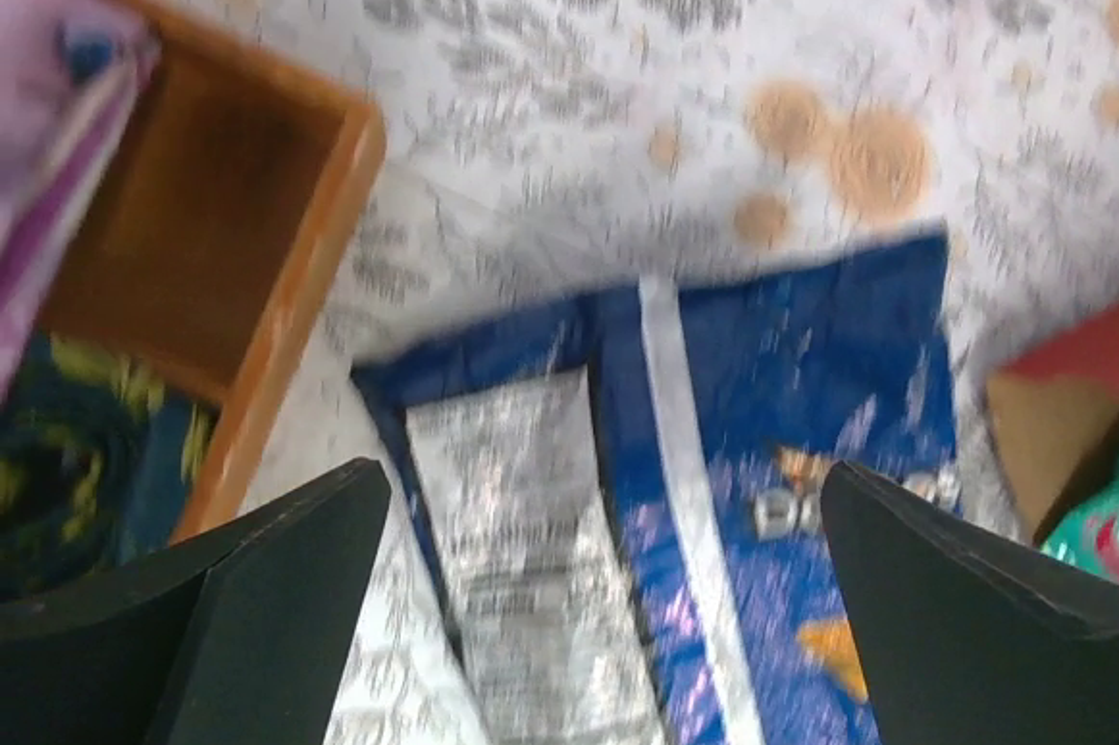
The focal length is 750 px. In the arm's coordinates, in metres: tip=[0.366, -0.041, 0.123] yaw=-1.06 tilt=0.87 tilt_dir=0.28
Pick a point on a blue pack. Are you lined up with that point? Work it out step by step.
Blue pack: pixel (601, 580)
Spot straight below the gripper: (520, 426)
Offset right in the image ≈ 0.019 m
Offset up in the image ≈ -0.044 m
Image right, in the arm's axes = (cos(yaw), sin(yaw)) = (cos(-1.06), sin(-1.06)) = (0.489, -0.872)
Image up, in the arm's axes = (-sin(yaw), cos(yaw)) = (0.872, 0.489)
Move = offset right * image right + offset up * image up = 0.019 * (0.489, -0.872) + (-0.044) * (0.872, 0.489) = (-0.029, -0.038) m
Goal = tip + move = (0.366, -0.041) + (-0.029, -0.038) = (0.337, -0.079) m
Distance to move = sqrt((-0.029)^2 + (-0.038)^2) = 0.048 m
Lined up (within 0.02 m)? 0.048 >= 0.02, so no
